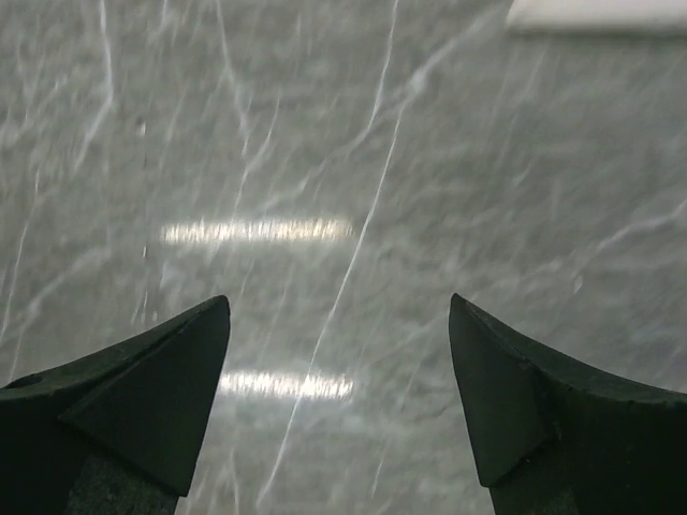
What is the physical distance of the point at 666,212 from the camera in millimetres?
283

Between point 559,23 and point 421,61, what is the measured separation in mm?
100

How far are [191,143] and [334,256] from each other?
15.4cm

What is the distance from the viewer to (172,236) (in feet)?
1.15

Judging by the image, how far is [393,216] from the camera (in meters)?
0.32

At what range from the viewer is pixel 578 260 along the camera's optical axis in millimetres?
293

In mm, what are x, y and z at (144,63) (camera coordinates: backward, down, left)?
(-358, -164, 178)

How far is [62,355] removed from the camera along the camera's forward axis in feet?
1.21

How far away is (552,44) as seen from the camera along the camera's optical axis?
29.9cm

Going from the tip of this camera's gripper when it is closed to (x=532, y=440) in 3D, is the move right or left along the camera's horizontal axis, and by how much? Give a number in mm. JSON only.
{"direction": "right", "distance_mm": 39}

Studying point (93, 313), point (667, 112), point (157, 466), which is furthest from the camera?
point (93, 313)

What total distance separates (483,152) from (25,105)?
0.41m

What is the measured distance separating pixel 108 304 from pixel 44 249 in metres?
0.08

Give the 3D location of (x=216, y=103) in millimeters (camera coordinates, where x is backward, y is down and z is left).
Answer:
(-345, -125, 112)

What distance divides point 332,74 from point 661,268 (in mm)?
274

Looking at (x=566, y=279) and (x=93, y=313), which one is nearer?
(x=566, y=279)

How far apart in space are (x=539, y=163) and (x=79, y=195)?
1.243ft

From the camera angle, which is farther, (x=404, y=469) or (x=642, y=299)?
(x=404, y=469)

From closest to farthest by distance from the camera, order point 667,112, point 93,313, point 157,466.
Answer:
1. point 157,466
2. point 667,112
3. point 93,313

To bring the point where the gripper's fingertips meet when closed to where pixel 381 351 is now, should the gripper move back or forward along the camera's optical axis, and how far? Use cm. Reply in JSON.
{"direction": "forward", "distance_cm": 16.7}

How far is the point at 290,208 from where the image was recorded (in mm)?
332

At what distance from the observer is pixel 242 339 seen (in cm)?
33.7

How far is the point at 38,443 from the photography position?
60 mm

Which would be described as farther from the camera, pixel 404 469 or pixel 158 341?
pixel 404 469

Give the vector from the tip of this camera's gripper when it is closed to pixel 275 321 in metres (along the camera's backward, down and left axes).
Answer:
(-0.183, 0.033, 0.055)

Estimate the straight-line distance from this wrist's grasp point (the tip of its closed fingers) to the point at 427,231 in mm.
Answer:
178

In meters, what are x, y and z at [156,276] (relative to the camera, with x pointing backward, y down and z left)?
(-0.352, 0.018, 0.164)
